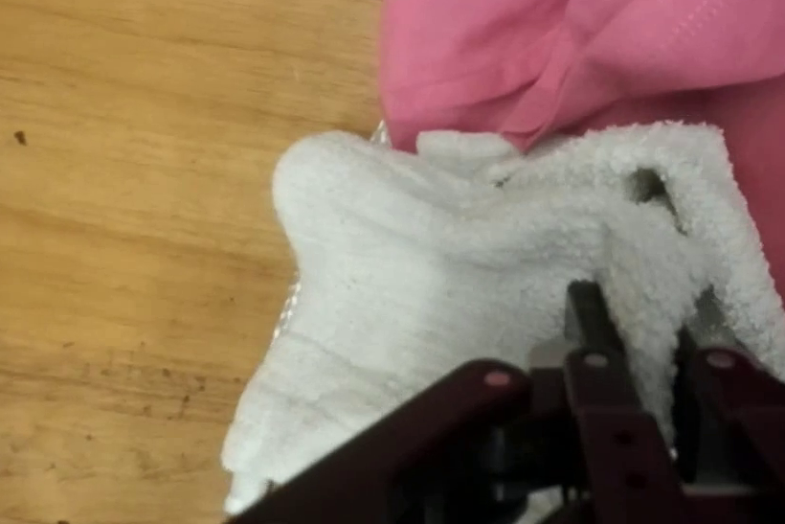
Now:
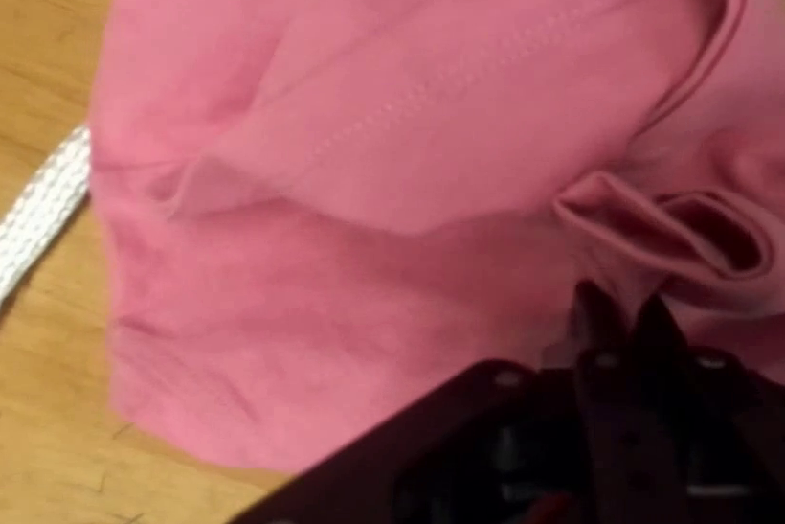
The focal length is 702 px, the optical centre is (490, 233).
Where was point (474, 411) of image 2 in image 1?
on the gripper
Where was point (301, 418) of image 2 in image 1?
hidden
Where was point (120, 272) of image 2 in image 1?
hidden
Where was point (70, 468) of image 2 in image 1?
hidden
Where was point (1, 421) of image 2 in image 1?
hidden
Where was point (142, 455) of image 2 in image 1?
hidden
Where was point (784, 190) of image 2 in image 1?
out of view
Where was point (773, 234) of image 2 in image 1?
out of view
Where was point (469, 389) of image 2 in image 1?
on the gripper
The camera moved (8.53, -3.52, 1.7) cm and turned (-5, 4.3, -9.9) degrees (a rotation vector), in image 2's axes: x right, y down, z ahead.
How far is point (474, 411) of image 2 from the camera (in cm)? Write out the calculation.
Match in image 1: it moves with the camera, so can't triangulate
Estimated depth: about 11.1 cm
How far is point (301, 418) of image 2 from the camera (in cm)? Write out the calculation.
Match in image 1: hidden, so can't triangulate
Estimated depth: about 19.3 cm
